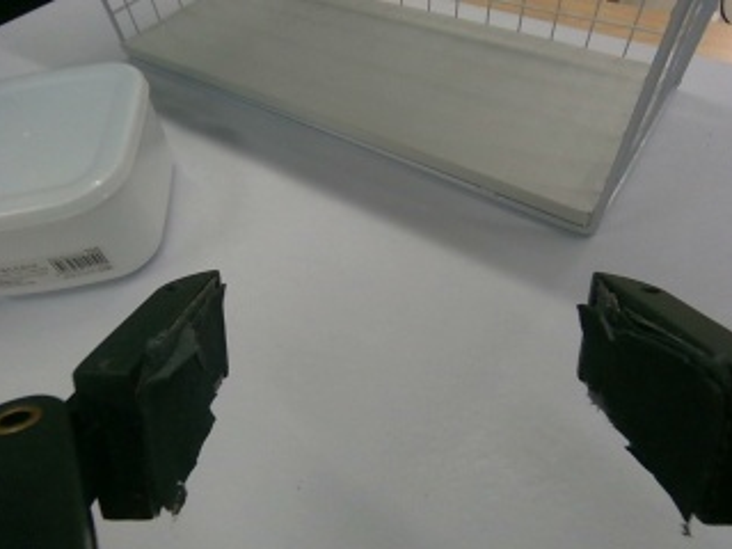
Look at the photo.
Can you see the basket?
yes
What's the distance to the surface at x=197, y=300 from the camera position? Use mm.
85
Find any container. Give the pixel, then the depth in mm. It may not be in the frame, in which case answer "absent".
x=37, y=172, 230 mm
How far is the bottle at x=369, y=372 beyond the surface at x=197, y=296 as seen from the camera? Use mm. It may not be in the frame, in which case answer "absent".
absent
